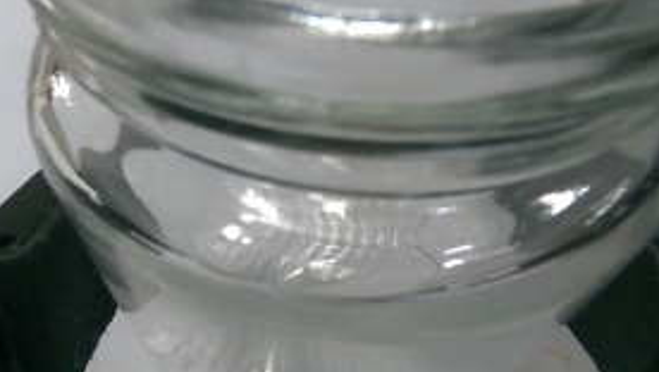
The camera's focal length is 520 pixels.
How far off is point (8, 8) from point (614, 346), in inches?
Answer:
~11.8 in
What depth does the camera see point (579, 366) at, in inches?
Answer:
Estimated at 7.0 in.
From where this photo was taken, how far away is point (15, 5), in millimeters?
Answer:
Point (15, 5) sits about 262 mm away.
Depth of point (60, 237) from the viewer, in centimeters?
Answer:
Depth: 7.7 cm.
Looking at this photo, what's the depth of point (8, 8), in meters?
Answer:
It's roughly 0.261 m from the lens.
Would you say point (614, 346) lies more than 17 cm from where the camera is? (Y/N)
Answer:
N.
